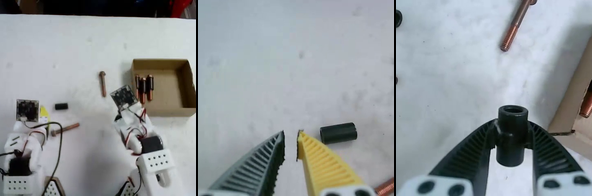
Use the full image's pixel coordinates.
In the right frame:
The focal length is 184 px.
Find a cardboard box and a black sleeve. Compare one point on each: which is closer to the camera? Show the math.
Cardboard box: pixel (565, 110), depth ≈ 15.8 cm
Black sleeve: pixel (512, 118), depth ≈ 11.2 cm
Compare the depths: 11.2 < 15.8
Closer: black sleeve
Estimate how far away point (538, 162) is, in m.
0.089
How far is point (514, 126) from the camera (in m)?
0.113
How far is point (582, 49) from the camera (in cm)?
20.0
